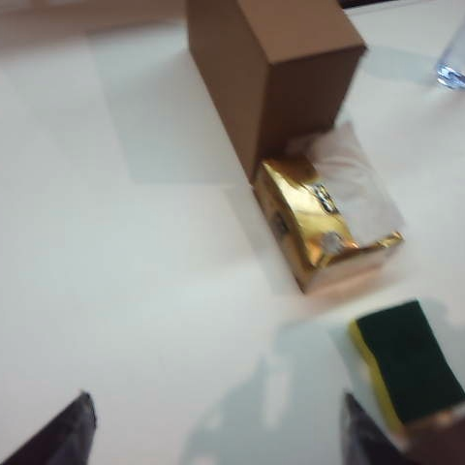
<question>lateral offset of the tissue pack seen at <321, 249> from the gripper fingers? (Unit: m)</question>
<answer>0.06 m right</answer>
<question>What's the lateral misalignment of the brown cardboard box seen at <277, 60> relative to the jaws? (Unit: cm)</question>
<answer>2 cm right</answer>
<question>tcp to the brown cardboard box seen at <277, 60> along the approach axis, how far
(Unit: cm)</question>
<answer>about 31 cm</answer>
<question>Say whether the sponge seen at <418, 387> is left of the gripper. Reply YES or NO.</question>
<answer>NO</answer>
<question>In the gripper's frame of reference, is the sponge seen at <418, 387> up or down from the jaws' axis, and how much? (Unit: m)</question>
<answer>0.23 m down</answer>
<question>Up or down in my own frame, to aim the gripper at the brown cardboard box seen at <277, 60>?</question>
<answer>up</answer>
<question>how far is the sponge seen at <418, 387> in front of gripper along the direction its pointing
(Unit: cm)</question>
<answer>about 21 cm</answer>
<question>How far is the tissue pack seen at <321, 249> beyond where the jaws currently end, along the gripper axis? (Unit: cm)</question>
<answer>about 29 cm</answer>
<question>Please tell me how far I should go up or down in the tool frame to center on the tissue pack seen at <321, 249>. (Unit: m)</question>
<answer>0.13 m down</answer>
